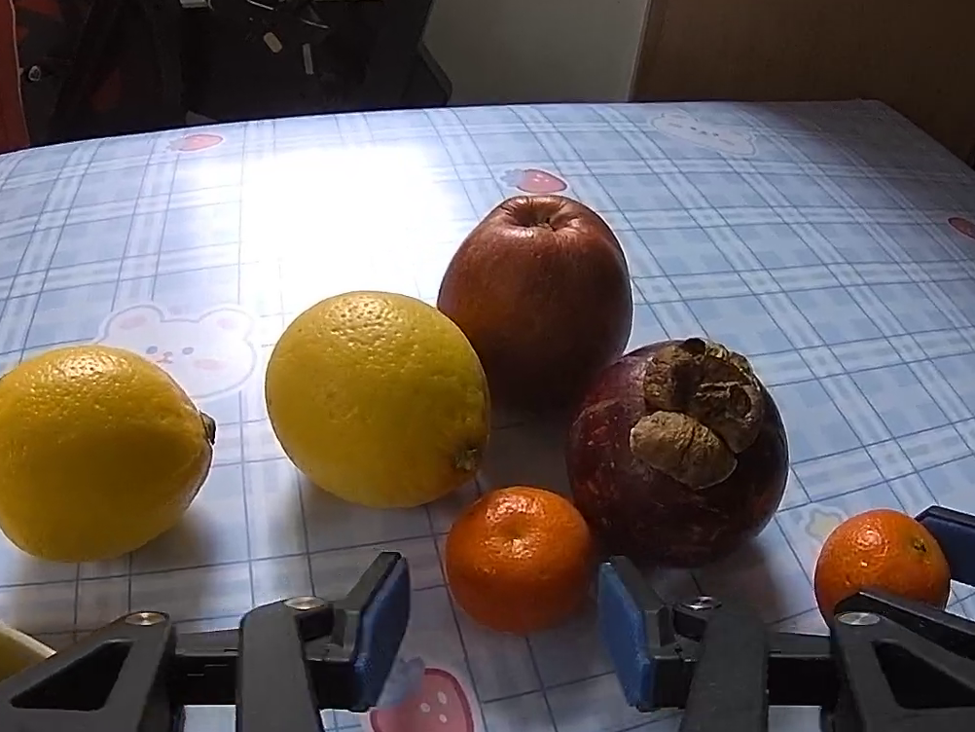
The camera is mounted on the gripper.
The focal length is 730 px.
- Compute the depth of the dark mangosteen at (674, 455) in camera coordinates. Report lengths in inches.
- 5.8 inches
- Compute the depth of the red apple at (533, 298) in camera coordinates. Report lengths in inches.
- 7.3 inches
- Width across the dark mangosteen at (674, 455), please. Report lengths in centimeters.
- 5.0 centimeters
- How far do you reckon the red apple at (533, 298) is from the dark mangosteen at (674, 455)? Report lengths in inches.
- 2.3 inches
